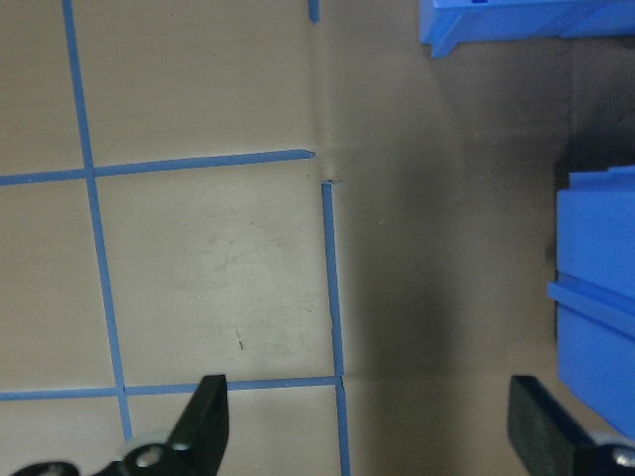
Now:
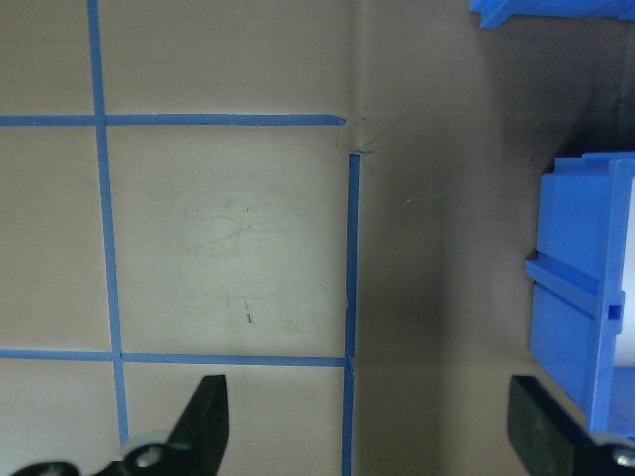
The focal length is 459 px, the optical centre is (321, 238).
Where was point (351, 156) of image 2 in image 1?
[323, 185]
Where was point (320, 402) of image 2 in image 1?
[316, 420]
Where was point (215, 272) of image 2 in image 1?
[206, 304]
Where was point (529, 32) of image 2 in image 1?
[477, 56]
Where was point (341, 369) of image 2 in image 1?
[333, 387]
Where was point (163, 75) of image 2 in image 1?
[143, 127]
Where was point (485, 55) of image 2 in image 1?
[439, 81]
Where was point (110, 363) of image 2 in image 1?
[115, 398]
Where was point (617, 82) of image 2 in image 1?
[567, 95]
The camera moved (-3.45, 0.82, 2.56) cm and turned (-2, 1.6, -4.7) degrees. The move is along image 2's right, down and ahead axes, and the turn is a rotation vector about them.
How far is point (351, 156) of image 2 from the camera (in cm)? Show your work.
Same point in image 1: (323, 185)
Lens distortion: small
Without the rotation = (323, 185) rotated by (2, -1.6, 4.7) degrees = (315, 169)
Disparity in x = 315 − 351 = -36 px
Pixels from centre = 315 − 321 = -6 px
Depth = (focal length × move right − pixels from centre × move ahead) / disparity = (459 × (-3.45) − (-6) × 2.56) / (-36) = (-1583.55 − (-15.36)) / (-36) = -1568.19 / (-36) = 43.6 cm
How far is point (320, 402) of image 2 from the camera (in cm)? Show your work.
Same point in image 1: (316, 420)
Lens distortion: small
Without the rotation = (316, 420) rotated by (2, -1.6, 4.7) degrees = (289, 400)
Disparity in x = 289 − 320 = -31 px
Pixels from centre = 289 − 321 = -32 px
Depth = (focal length × move right − pixels from centre × move ahead) / disparity = (459 × (-3.45) − (-32) × 2.56) / (-31) = (-1583.55 − (-81.92)) / (-31) = -1501.63 / (-31) = 48.4 cm
